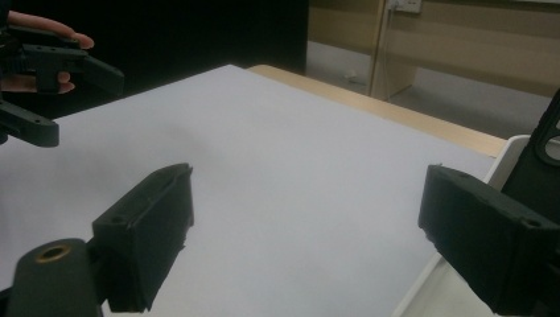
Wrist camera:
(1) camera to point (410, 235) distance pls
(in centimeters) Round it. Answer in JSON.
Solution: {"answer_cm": 27}
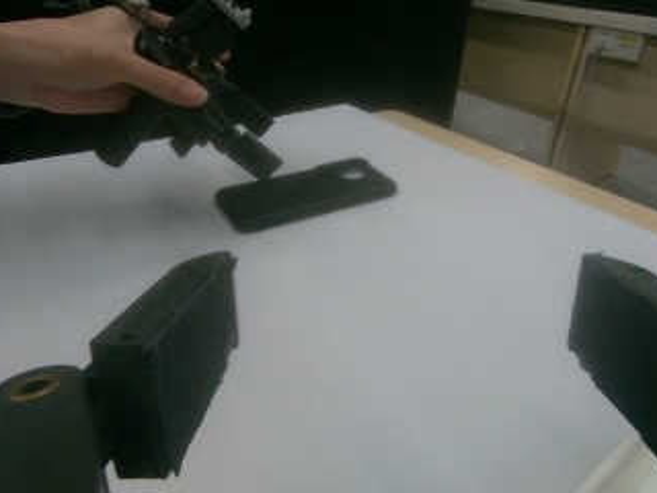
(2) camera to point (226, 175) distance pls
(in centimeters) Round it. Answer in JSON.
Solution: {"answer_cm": 48}
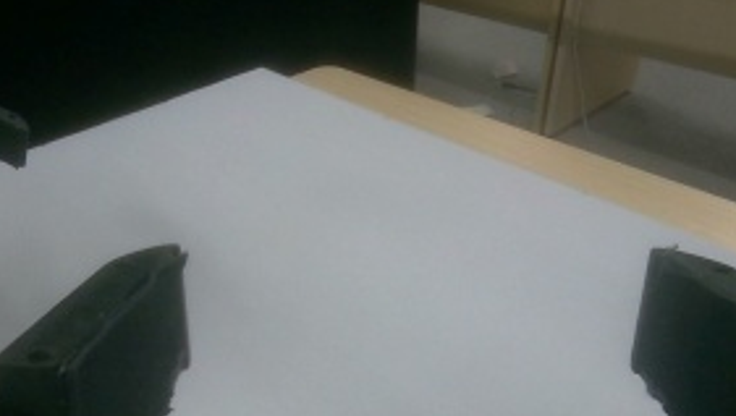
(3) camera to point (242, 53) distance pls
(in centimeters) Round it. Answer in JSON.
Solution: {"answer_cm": 149}
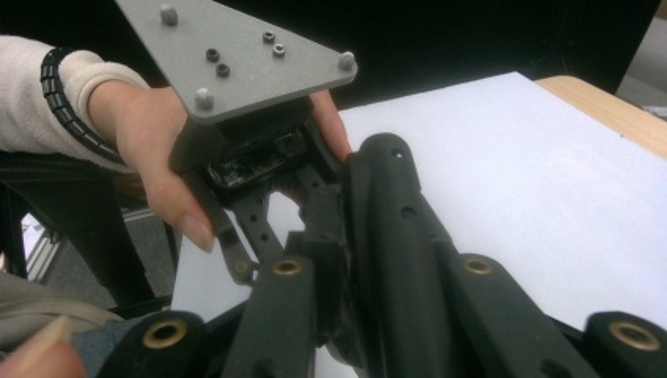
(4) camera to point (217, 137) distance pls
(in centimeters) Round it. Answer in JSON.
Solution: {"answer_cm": 15}
